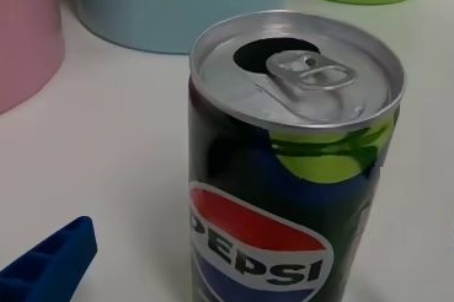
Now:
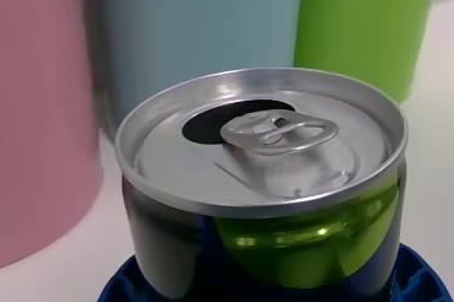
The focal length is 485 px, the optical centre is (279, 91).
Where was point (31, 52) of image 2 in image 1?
out of view
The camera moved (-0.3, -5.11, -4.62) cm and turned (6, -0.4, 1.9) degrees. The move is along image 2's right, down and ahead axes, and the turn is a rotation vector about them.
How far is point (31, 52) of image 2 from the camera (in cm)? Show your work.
Same point in image 1: out of view, so can't triangulate
Estimated depth: about 24.0 cm
